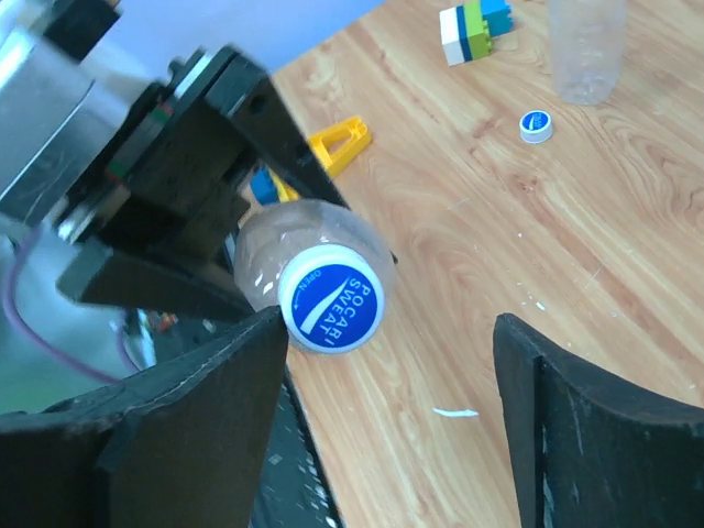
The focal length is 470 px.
To line up with the gripper, the bottle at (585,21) should be shifted sideways, as seen in the image, to the left.
Pushing the cap at (329,294) to the bottle moves it, in depth from the camera, farther
In the image, the sideways direction away from the cap at (329,294) for the gripper is right.
Toward the bottle, the cap at (329,294) must move in the image in this vertical direction: up.
